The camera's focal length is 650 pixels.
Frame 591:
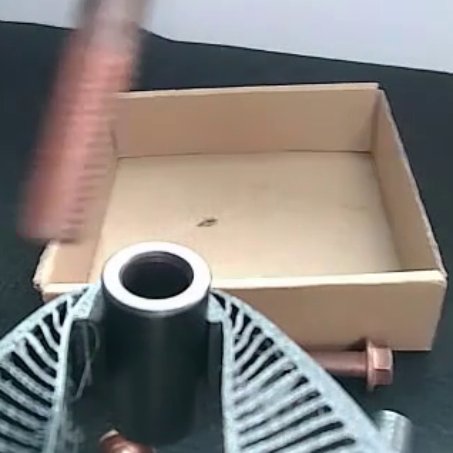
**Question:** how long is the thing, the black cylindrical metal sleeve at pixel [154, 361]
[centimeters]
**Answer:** 4.2 centimeters

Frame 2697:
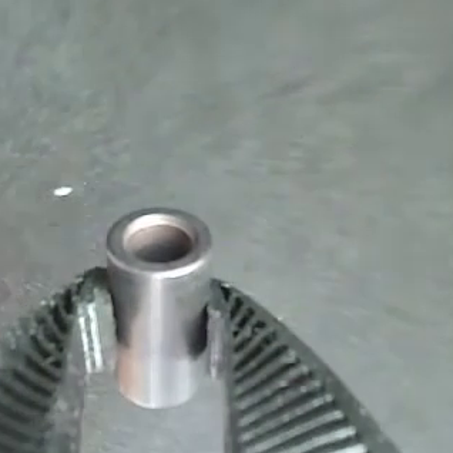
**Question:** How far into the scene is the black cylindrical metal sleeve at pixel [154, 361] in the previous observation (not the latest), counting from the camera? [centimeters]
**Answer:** 11.7 centimeters

